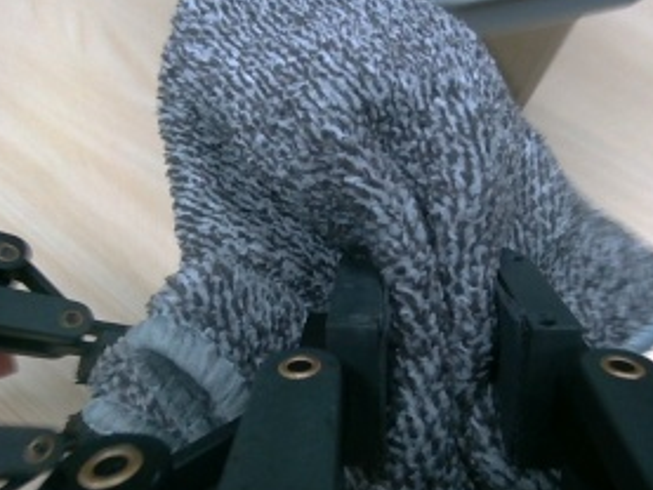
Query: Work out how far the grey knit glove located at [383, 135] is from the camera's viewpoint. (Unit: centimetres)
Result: 9.0 centimetres
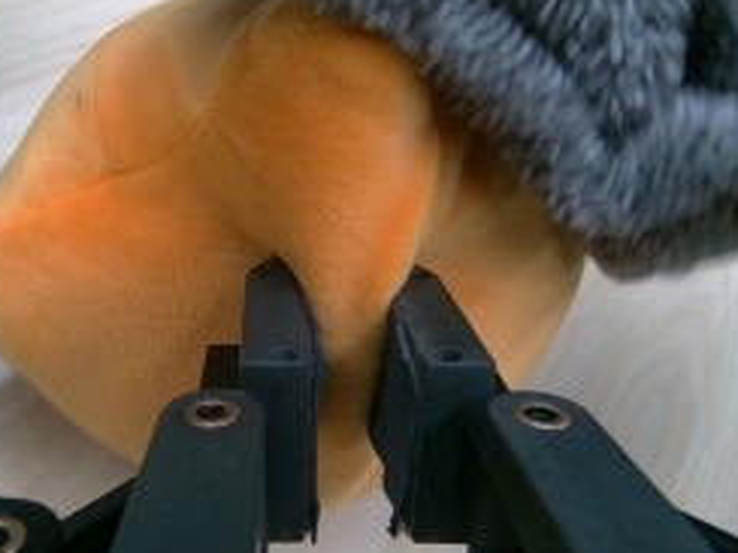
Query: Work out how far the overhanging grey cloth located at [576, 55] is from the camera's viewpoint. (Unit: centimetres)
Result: 8.9 centimetres
